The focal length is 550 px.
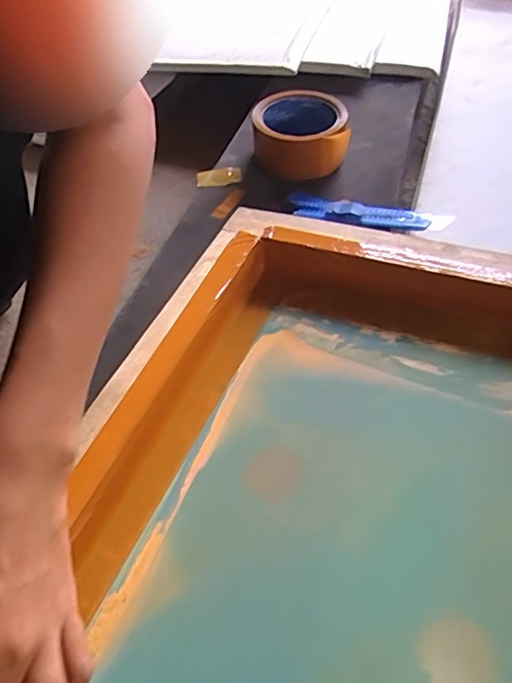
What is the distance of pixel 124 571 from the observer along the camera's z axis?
0.313 m

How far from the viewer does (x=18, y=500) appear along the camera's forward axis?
25.5 cm

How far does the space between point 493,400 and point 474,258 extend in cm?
10.8

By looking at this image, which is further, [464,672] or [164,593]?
[164,593]

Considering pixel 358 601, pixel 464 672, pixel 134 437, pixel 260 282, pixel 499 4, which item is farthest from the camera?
pixel 499 4

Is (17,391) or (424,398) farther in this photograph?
(424,398)

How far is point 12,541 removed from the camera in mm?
249

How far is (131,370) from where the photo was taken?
1.199 feet

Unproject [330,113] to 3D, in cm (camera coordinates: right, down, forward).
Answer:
(7.5, -22.9, 53.6)

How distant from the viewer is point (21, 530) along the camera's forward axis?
9.97 inches

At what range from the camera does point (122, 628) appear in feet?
0.971

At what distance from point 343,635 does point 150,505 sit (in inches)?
5.12

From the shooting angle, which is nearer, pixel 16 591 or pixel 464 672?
pixel 16 591

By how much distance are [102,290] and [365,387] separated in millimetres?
187

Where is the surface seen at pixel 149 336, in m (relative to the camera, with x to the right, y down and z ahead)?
(-0.073, -0.004, 0.381)

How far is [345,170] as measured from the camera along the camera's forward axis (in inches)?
22.31

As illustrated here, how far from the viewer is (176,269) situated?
469 millimetres

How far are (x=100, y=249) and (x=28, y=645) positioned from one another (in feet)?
0.602

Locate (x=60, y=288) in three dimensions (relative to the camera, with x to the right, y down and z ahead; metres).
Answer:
(-0.098, -0.027, 0.277)

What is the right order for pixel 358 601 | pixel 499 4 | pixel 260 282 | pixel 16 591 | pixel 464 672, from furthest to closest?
1. pixel 499 4
2. pixel 260 282
3. pixel 358 601
4. pixel 464 672
5. pixel 16 591

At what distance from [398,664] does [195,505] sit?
0.446ft

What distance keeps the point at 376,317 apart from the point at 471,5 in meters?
0.652

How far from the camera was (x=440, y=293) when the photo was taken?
40.7 cm
